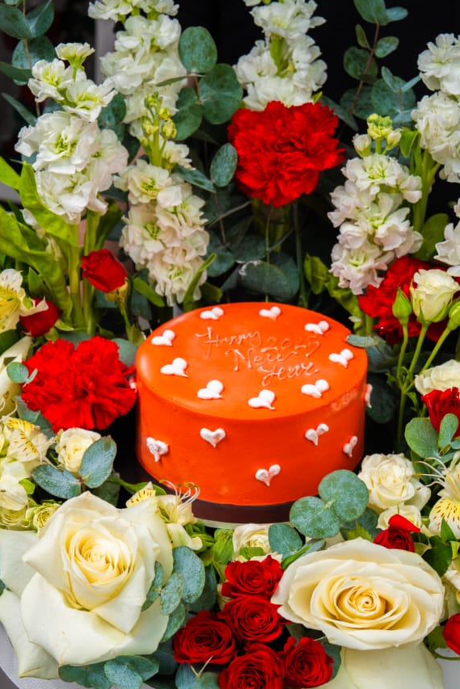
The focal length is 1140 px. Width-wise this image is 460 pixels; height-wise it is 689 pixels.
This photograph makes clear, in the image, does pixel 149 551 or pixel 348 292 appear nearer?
pixel 149 551

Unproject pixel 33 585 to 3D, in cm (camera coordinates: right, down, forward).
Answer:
(-11, 13, 63)

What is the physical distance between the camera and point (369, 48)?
906 millimetres

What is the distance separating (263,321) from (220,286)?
13 centimetres

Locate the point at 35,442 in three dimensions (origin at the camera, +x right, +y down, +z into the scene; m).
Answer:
(-0.12, 0.06, 0.71)

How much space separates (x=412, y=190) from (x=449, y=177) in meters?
0.03

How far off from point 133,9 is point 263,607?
0.44 meters

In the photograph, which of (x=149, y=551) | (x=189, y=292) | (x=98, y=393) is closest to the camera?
(x=149, y=551)

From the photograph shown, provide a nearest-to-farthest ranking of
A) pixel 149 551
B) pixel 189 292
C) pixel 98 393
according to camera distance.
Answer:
pixel 149 551 → pixel 98 393 → pixel 189 292

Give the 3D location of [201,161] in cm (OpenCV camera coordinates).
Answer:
(-2, -14, 90)

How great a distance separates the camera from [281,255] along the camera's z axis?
0.92 metres

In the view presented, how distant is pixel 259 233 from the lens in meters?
0.91

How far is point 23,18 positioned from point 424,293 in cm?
34

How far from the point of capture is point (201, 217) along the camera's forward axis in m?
0.87

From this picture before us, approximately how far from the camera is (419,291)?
2.53ft

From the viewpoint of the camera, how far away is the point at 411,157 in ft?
2.73

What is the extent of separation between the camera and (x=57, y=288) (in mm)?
833

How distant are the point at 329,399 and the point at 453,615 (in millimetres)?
161

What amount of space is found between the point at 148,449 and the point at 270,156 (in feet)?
0.74

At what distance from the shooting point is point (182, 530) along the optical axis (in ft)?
2.17

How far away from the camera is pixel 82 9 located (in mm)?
1687

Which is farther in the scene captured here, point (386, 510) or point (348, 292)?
point (348, 292)
